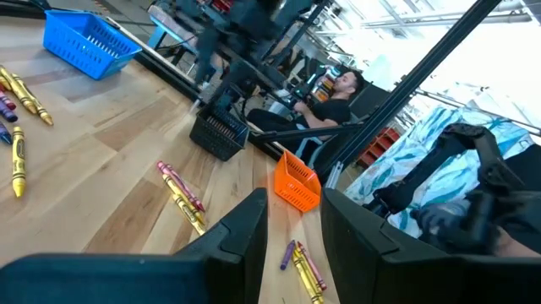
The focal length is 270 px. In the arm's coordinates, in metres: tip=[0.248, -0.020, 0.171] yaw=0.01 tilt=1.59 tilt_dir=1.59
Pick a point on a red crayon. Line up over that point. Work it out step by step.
Red crayon: pixel (301, 247)
Where the gripper would land: below the image
Error right in the image ≈ 0.190 m
Error up in the image ≈ 0.307 m
Image right, in the arm's axes = (cos(yaw), sin(yaw)) = (cos(0.01), sin(0.01)) = (1.000, 0.010)
Image up, in the arm's axes = (-sin(yaw), cos(yaw)) = (-0.010, 1.000)
Move = error right · image right + error up · image up = 0.190 · (1.000, 0.010) + 0.307 · (-0.010, 1.000) = (0.187, 0.309) m
Goal = tip + move = (0.248, -0.020) + (0.187, 0.309) = (0.435, 0.289) m
Length of the move = √(0.187² + 0.309²) = 0.361 m
Lined up to begin with (within 0.02 m)? 0.361 ≥ 0.02, so no
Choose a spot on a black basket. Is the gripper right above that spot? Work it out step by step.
Black basket: pixel (218, 133)
Where the gripper would land: below the image
Error right in the image ≈ -0.043 m
Error up in the image ≈ 0.413 m
Image right, in the arm's axes = (cos(yaw), sin(yaw)) = (cos(0.01), sin(0.01)) = (1.000, 0.010)
Image up, in the arm's axes = (-sin(yaw), cos(yaw)) = (-0.010, 1.000)
Move = error right · image right + error up · image up = -0.043 · (1.000, 0.010) + 0.413 · (-0.010, 1.000) = (-0.047, 0.413) m
Goal = tip + move = (0.248, -0.020) + (-0.047, 0.413) = (0.201, 0.393) m
Length of the move = √((-0.047)² + 0.413²) = 0.416 m
Lined up (within 0.02 m)? 0.416 ≥ 0.02, so no
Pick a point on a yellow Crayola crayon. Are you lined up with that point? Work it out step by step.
Yellow Crayola crayon: pixel (44, 114)
Where the gripper would land: below the image
Error right in the image ≈ -0.220 m
Error up in the image ≈ 0.221 m
Image right, in the arm's axes = (cos(yaw), sin(yaw)) = (cos(0.01), sin(0.01)) = (1.000, 0.010)
Image up, in the arm's axes = (-sin(yaw), cos(yaw)) = (-0.010, 1.000)
Move = error right · image right + error up · image up = -0.220 · (1.000, 0.010) + 0.221 · (-0.010, 1.000) = (-0.222, 0.219) m
Goal = tip + move = (0.248, -0.020) + (-0.222, 0.219) = (0.026, 0.199) m
Length of the move = √((-0.222)² + 0.219²) = 0.312 m
Lined up (within 0.02 m)? 0.312 ≥ 0.02, so no
